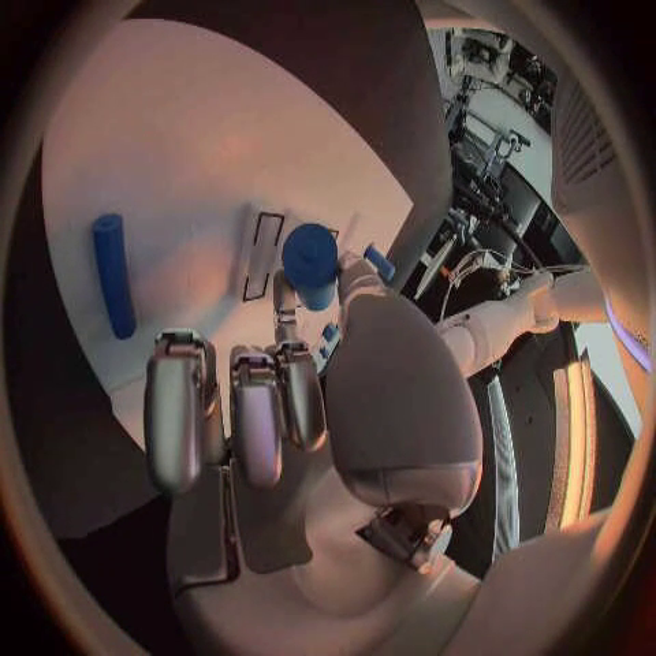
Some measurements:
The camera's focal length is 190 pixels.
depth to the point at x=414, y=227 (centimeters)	34.4
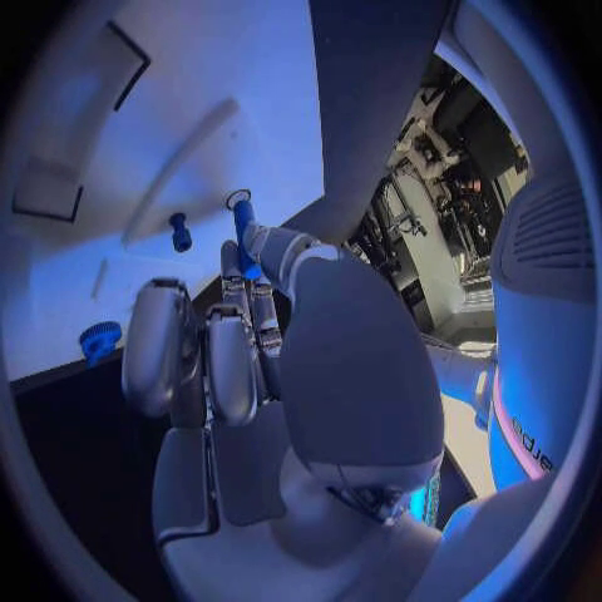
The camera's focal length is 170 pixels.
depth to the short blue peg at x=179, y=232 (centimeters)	9.5
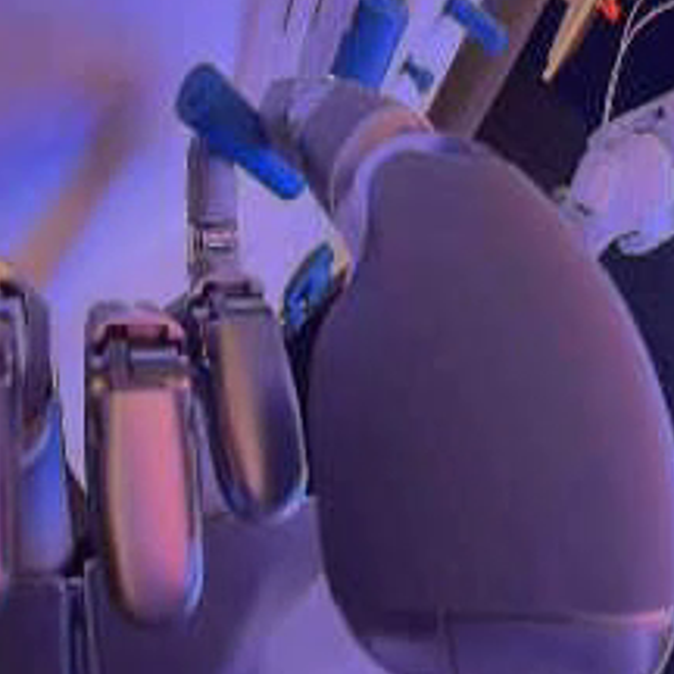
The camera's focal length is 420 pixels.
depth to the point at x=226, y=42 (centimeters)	12.7
